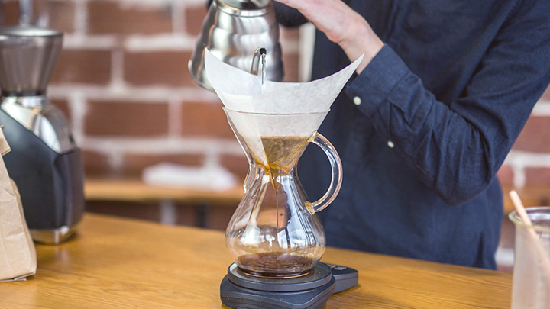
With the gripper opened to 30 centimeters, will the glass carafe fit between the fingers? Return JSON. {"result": true}
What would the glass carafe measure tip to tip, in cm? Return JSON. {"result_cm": 21.3}
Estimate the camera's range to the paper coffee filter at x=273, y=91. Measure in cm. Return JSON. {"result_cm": 107.1}
